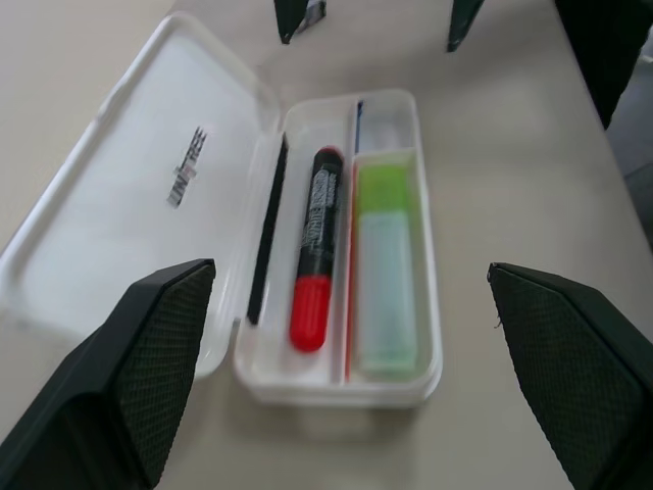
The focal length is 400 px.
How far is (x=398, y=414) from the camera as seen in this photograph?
0.524 feet

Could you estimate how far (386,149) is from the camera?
0.813 feet

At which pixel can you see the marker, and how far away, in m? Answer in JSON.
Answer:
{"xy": [316, 240], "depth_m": 0.205}

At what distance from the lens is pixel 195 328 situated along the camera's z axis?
0.088m

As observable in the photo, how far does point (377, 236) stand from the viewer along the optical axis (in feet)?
0.669

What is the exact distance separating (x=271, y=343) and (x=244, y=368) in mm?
17

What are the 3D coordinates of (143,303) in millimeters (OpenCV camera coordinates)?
(-32, 10, 70)

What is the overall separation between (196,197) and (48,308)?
0.258 feet

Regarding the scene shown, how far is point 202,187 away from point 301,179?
0.248 feet

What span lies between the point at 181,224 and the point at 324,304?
75mm

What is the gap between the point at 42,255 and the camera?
0.131 metres

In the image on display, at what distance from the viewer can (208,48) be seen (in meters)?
0.217

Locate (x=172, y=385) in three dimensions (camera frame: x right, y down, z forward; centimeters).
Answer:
(-2.8, 2.6, 7.4)

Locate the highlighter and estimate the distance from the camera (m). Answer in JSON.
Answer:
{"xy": [386, 275], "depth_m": 0.194}

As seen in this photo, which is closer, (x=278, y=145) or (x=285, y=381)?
(x=285, y=381)

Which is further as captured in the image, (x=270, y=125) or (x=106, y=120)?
(x=270, y=125)

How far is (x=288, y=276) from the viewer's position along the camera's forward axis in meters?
0.210

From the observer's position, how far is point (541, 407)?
79 millimetres

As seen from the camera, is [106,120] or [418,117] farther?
[418,117]
